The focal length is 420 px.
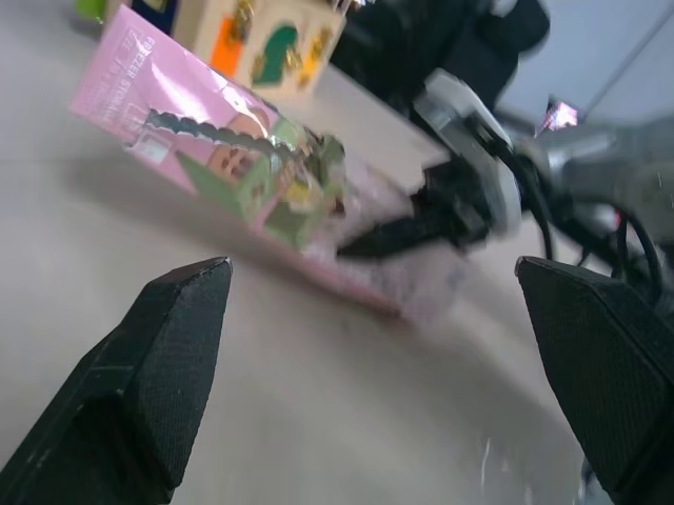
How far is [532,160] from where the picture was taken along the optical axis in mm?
233

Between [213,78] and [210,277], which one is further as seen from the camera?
[213,78]

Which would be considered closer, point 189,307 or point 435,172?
point 189,307

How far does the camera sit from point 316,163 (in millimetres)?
239

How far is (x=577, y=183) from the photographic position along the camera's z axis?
245mm

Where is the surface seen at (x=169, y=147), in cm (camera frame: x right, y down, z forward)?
(-8.8, -5.5, 21.5)

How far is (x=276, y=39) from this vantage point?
444mm

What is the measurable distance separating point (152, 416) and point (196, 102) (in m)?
0.190

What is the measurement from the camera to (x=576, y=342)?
0.077m

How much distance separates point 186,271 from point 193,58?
0.168 metres

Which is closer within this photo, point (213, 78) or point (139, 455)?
point (139, 455)

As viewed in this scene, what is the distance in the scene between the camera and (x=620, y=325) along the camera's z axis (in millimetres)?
65

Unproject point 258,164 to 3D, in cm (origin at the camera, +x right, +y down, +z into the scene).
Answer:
(-4.3, -4.9, 22.7)

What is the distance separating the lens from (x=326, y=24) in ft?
1.679

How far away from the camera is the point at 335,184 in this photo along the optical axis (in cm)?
24.5

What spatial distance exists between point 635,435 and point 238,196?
20.3 cm

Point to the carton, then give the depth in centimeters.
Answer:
(222, 147), 22.0 centimeters

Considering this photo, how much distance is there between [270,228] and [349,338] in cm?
8.6
